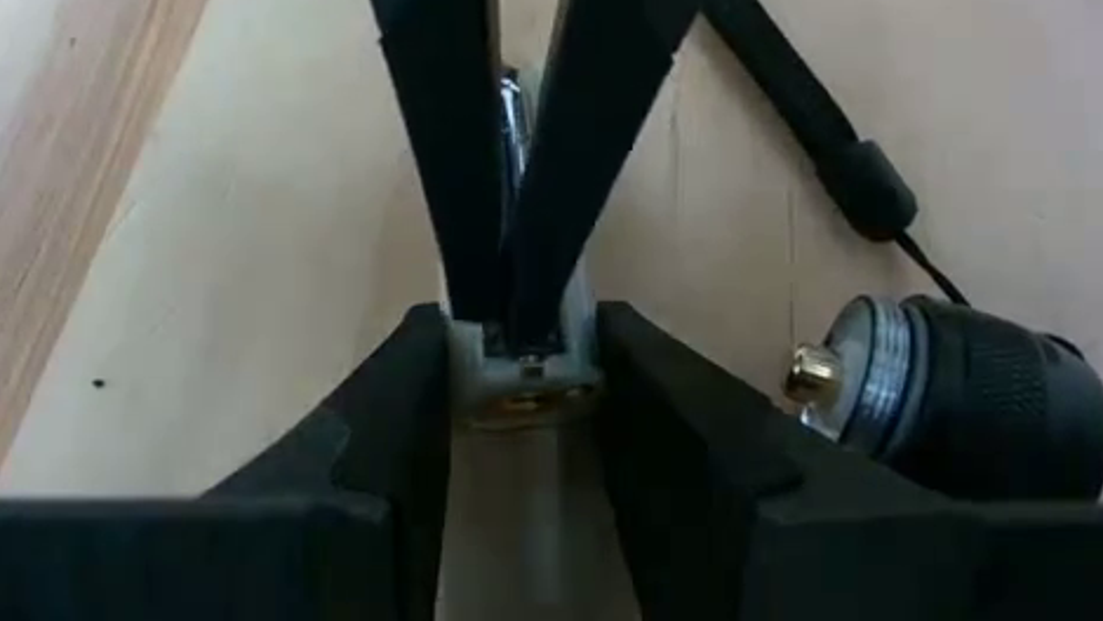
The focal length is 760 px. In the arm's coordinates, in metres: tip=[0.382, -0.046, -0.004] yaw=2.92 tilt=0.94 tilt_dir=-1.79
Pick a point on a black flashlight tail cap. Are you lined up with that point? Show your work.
Black flashlight tail cap: pixel (965, 398)
Going straight down, the gripper lands at: (522, 340)
Offset right in the image ≈ 0.048 m
Offset up in the image ≈ -0.016 m
Image right, in the arm's axes = (cos(yaw), sin(yaw)) = (cos(2.92), sin(2.92)) = (-0.976, 0.220)
Image up, in the arm's axes = (-sin(yaw), cos(yaw)) = (-0.220, -0.976)
Move = offset right * image right + offset up * image up = 0.048 * (-0.976, 0.220) + (-0.016) * (-0.220, -0.976) = (-0.043, 0.026) m
Goal = tip + move = (0.382, -0.046) + (-0.043, 0.026) = (0.339, -0.020) m
Length of the move = sqrt((-0.043)^2 + 0.026^2) = 0.050 m
Lined up (within 0.02 m)? 0.050 >= 0.02, so no
